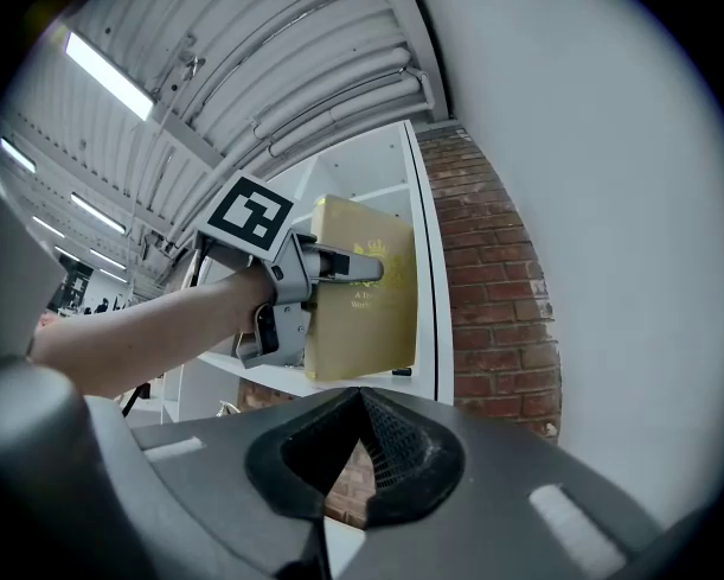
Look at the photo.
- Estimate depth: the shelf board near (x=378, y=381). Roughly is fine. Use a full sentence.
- The photo places the shelf board near (x=378, y=381) at a depth of 0.19 m.
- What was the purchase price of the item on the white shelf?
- The photo cannot show that.
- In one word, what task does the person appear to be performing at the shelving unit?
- Shelving
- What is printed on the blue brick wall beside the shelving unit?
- The brick wall is red, with no visible print.
